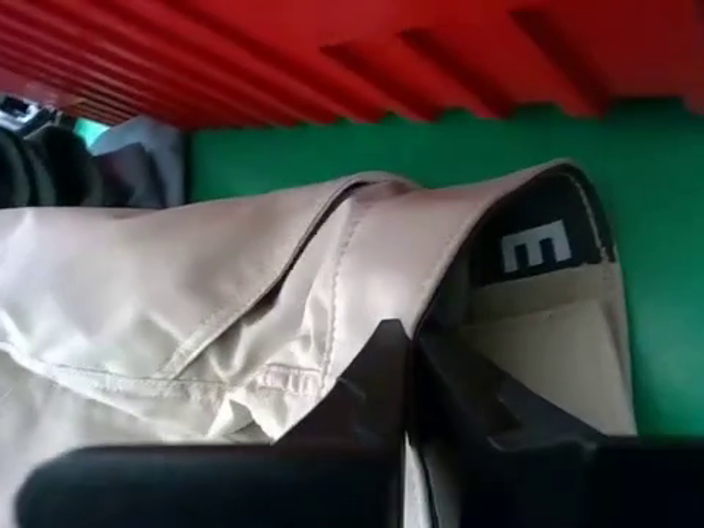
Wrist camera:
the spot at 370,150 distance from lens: 207 mm.
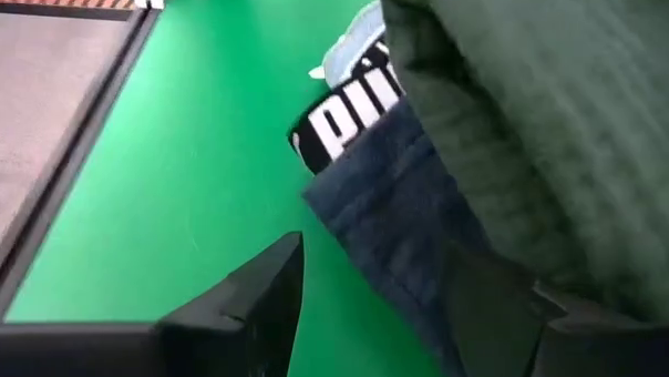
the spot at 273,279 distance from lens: 69 mm.
